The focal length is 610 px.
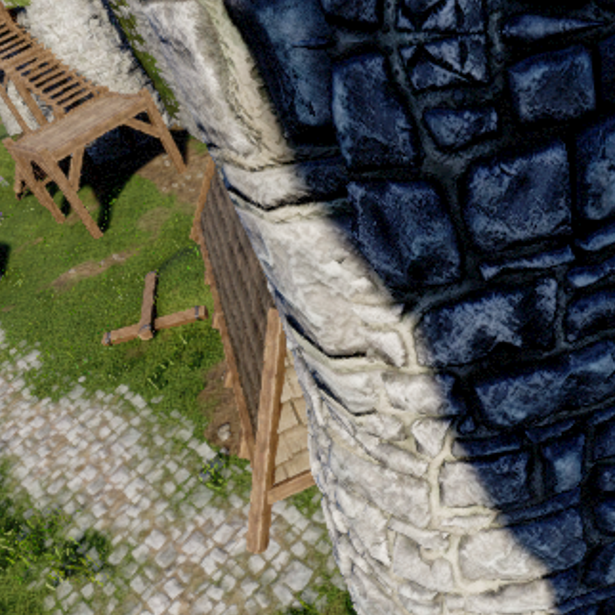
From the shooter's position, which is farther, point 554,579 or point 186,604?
point 186,604

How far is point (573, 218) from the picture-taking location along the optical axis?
2.27m

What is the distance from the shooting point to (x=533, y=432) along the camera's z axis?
2832 millimetres

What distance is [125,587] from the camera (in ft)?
35.1

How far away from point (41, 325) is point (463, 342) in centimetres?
1809

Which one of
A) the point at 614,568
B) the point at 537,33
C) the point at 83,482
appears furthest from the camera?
the point at 83,482

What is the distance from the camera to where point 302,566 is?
987 centimetres

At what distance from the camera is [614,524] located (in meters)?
3.22

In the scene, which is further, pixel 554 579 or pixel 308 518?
pixel 308 518

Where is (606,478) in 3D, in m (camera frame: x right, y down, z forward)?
(1.57, 0.90, 3.06)

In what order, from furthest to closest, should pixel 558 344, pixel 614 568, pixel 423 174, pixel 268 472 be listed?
pixel 268 472 → pixel 614 568 → pixel 558 344 → pixel 423 174

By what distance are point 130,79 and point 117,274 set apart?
9.50 m

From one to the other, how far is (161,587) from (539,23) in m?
10.8

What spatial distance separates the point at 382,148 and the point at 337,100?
0.22 m

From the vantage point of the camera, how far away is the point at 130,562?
1107 cm

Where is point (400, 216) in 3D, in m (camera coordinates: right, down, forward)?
(0.34, -0.32, 2.19)

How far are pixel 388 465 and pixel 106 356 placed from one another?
14391 mm

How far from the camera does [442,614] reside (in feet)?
12.1

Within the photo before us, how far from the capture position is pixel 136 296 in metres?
17.9

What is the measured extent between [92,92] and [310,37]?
23509 millimetres

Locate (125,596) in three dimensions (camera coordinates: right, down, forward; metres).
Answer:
(-3.10, 4.99, 10.56)

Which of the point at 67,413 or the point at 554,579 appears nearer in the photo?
the point at 554,579

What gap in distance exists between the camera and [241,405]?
21.3ft
